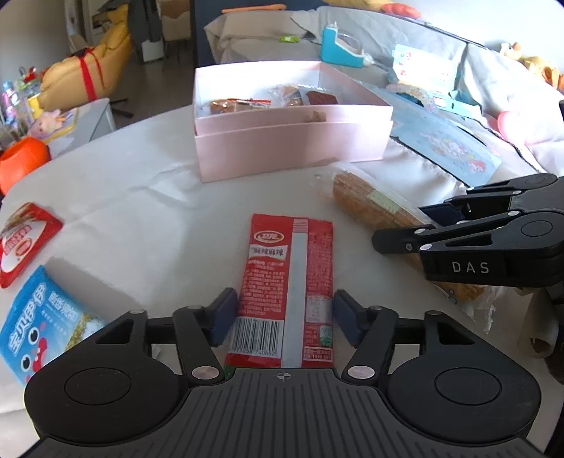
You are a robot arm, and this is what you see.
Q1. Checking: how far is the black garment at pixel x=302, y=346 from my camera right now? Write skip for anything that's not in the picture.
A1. skip

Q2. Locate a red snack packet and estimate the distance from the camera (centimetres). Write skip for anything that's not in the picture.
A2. x=289, y=268, 17.1cm

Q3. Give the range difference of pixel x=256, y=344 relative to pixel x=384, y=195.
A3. about -5.3cm

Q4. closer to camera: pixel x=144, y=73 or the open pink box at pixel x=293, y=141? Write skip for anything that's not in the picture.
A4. the open pink box at pixel x=293, y=141

